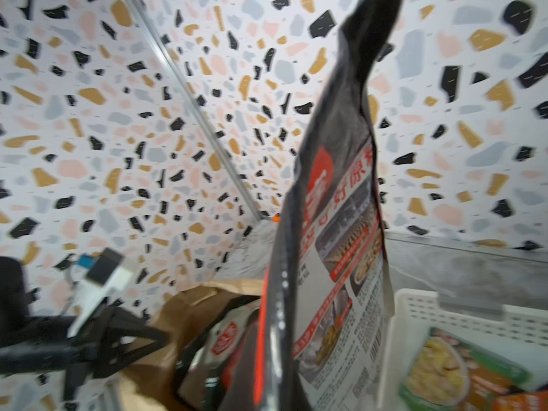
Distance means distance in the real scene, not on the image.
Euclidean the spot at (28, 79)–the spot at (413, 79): 884 millimeters.
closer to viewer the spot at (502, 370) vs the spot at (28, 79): The spot at (502, 370).
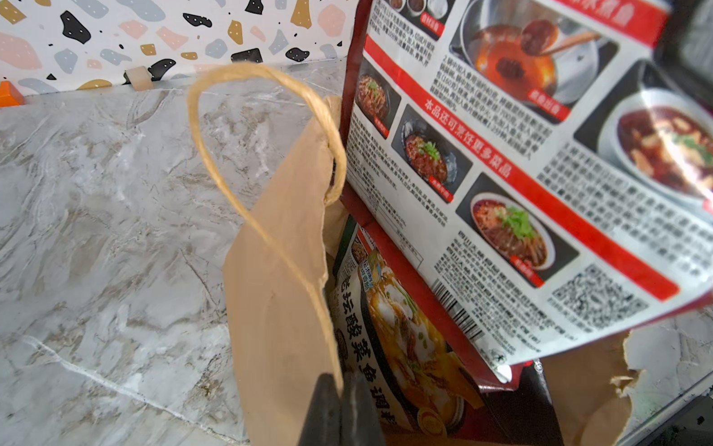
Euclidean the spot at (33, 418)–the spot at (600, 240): 488 millimeters.
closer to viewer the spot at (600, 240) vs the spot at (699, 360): The spot at (600, 240).
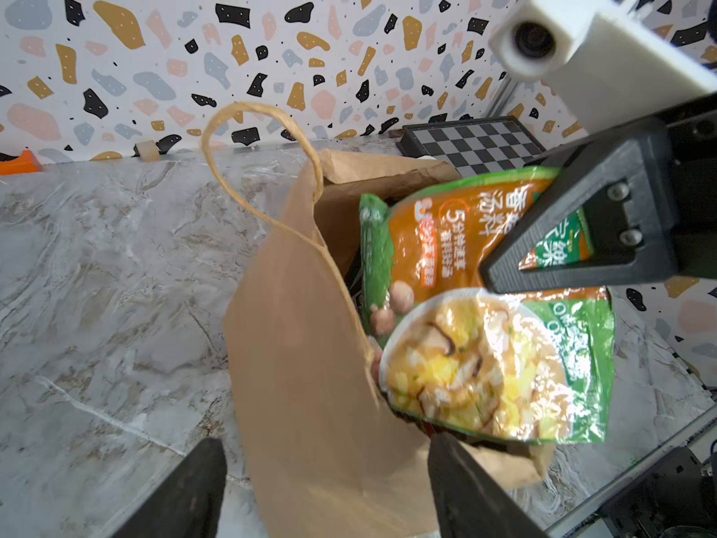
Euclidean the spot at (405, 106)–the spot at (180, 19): 491 millimeters.
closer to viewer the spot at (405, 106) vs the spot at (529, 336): The spot at (529, 336).
